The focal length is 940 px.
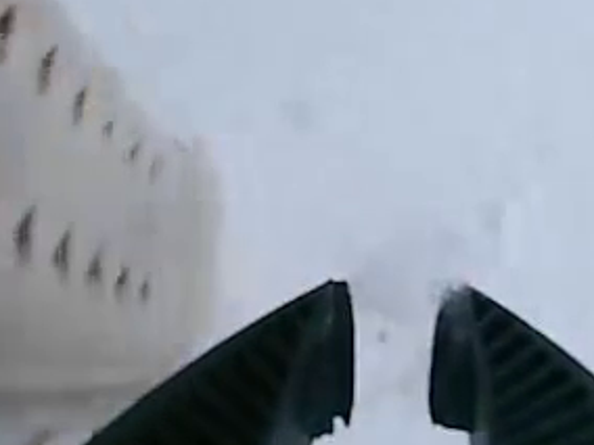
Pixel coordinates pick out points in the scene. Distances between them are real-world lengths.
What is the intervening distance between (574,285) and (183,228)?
0.349 ft

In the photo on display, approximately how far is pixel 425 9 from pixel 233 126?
6.5 cm

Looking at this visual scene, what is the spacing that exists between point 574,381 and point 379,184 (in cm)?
15.5

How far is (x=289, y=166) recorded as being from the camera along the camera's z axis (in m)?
0.270

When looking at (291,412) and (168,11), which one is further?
(168,11)

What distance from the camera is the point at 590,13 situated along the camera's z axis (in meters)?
0.260

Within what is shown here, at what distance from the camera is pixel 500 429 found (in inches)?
4.16

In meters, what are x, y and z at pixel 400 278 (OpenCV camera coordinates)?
(0.029, 0.016, 0.261)

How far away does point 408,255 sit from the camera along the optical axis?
0.856 ft

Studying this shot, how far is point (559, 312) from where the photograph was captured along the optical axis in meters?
0.252

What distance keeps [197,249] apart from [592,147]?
0.372 ft

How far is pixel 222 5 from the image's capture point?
0.279 m

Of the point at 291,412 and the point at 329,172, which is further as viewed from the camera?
the point at 329,172

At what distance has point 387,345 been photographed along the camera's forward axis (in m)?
0.259

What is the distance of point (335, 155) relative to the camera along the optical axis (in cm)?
26.8

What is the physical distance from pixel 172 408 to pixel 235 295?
0.156m

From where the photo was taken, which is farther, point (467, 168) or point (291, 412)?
point (467, 168)

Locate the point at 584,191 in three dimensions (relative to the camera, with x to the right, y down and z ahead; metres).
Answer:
(0.080, -0.009, 0.255)

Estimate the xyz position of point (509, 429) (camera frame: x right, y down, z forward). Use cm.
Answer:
(2.4, 2.3, 10.5)

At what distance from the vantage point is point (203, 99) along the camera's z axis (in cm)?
27.6

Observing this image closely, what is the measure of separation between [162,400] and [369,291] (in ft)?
0.495
